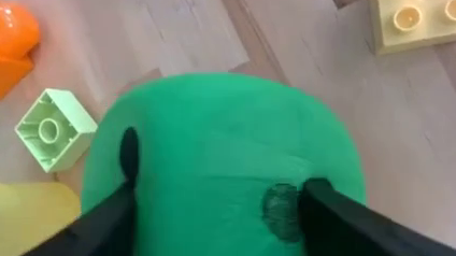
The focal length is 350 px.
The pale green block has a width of 3.2cm.
